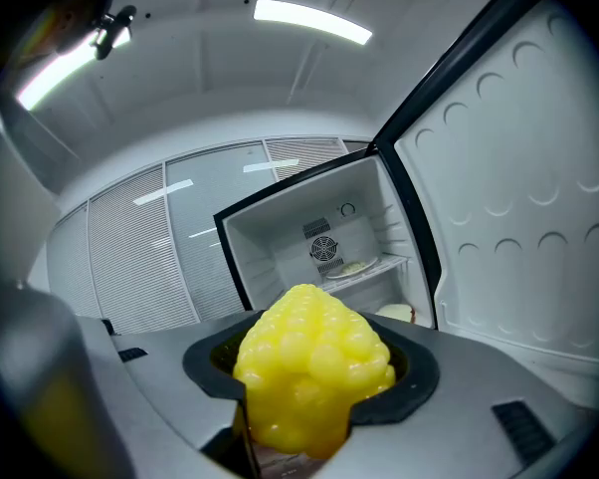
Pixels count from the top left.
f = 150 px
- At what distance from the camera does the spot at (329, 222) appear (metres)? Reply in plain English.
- The spot at (329, 222) sits 0.479 m from the camera.
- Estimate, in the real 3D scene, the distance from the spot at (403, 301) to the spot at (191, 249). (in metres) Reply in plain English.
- distance from the spot at (403, 301) to the spot at (191, 249) is roughly 1.448 m
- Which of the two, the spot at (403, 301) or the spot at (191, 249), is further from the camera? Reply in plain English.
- Looking at the spot at (403, 301) and the spot at (191, 249), the one further back is the spot at (191, 249).
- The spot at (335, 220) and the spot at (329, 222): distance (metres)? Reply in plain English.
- The distance of the spot at (335, 220) from the spot at (329, 222) is about 0.021 m.
